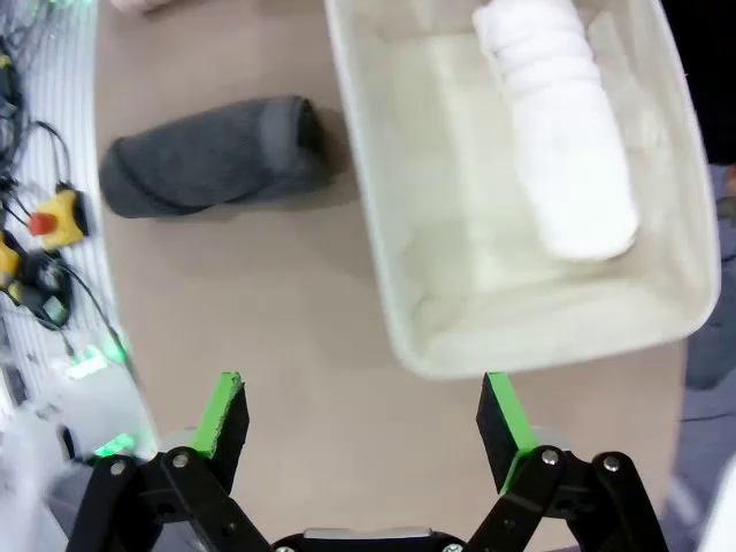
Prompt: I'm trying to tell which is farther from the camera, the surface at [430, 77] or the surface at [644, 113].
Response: The surface at [430, 77].

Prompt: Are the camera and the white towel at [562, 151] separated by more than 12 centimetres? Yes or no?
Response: Yes.

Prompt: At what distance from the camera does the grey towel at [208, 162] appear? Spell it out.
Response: Thirty centimetres.

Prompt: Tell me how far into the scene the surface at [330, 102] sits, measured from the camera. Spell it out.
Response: Thirty-four centimetres.

